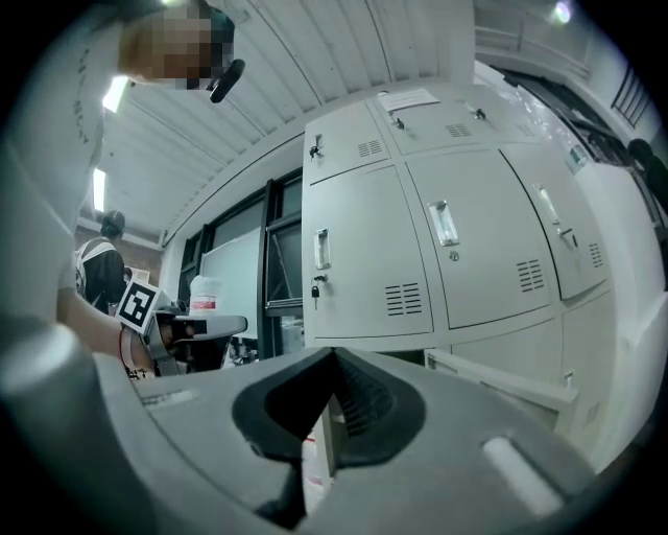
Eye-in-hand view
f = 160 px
spatial distance the surface at 194,313 to the closed doors @ 366,262:
136.5 centimeters
distance between the surface at 358,158 and the surface at 473,346:
56.0 centimeters
measured depth of the closed doors @ 366,262:
34.9 centimeters
Euclidean the surface at 365,188–the surface at 279,291:
138.6 centimeters
farther object (the surface at 473,346 | the surface at 358,158):
the surface at 358,158
camera-nearest of the surface at 317,255 and the surface at 194,313:
the surface at 317,255
